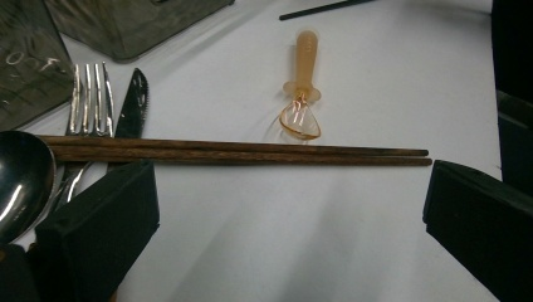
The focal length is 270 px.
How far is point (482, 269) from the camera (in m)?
0.066
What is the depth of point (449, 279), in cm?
13.4
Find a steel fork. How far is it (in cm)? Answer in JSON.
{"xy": [88, 100], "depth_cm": 16.6}
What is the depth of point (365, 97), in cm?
21.6
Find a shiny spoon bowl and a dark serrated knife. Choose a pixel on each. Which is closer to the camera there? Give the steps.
Shiny spoon bowl: pixel (21, 180), depth ≈ 11.7 cm
Dark serrated knife: pixel (131, 105), depth ≈ 17.0 cm
Compare the depths: 11.7 < 17.0
Answer: shiny spoon bowl
